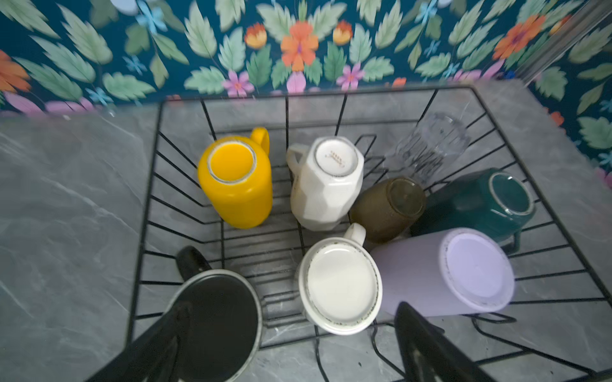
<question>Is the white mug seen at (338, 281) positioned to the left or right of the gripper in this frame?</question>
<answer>Right, that's it.</answer>
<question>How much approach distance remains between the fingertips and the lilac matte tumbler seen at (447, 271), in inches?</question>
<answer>That'd be 2.4 in.</answer>
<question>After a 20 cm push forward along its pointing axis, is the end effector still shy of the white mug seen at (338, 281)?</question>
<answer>no</answer>
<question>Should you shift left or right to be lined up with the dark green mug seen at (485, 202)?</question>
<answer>Right!</answer>
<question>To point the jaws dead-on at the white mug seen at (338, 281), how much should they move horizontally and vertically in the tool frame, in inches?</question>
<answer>To center the white mug seen at (338, 281) on the tool axis, the gripper moves 1.8 in right and 2.9 in down.</answer>
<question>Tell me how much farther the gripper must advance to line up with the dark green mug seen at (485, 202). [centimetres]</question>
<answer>I'd say 12.8 cm.</answer>
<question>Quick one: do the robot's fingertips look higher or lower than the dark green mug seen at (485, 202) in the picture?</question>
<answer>In the picture, the robot's fingertips appear lower than the dark green mug seen at (485, 202).</answer>
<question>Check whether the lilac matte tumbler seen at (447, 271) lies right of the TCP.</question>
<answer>yes</answer>
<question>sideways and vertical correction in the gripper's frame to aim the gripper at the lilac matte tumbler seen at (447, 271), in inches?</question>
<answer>Move the gripper 4.8 in right and 1.5 in down.</answer>
